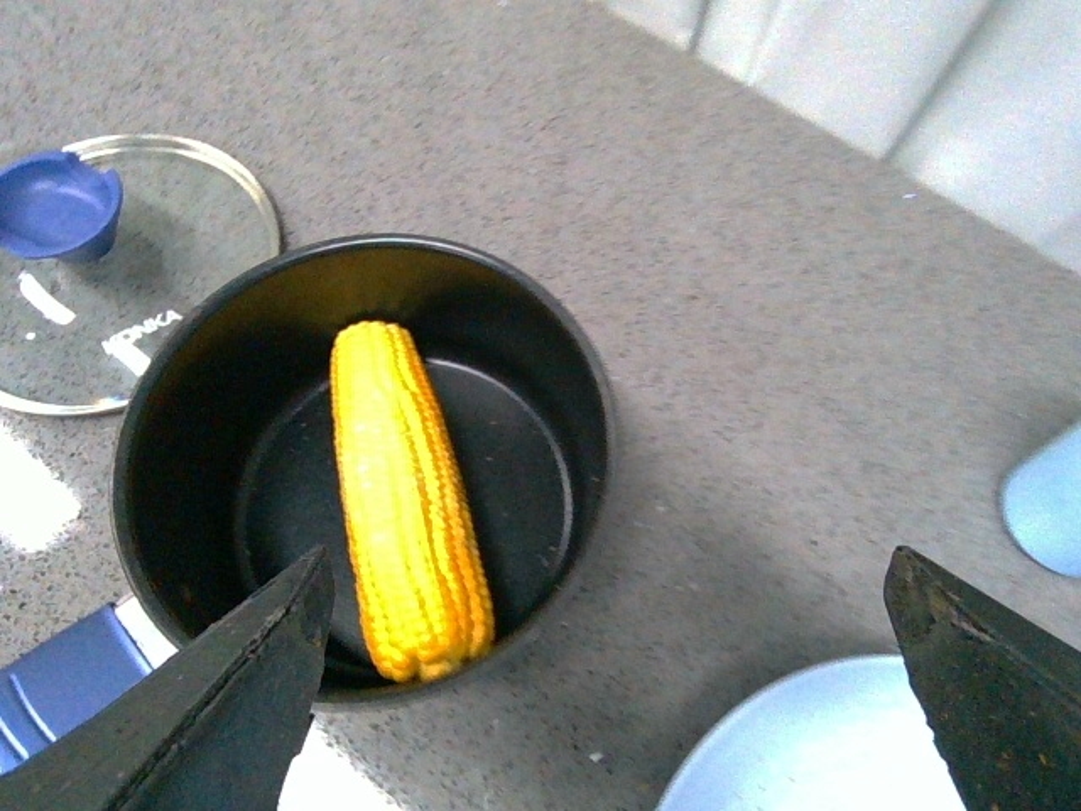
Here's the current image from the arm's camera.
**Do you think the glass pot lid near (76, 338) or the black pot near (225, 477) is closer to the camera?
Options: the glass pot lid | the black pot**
the black pot

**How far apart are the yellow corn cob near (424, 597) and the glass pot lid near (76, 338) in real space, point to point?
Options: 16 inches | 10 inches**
10 inches

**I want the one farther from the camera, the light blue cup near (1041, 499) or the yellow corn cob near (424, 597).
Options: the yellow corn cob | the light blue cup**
the light blue cup

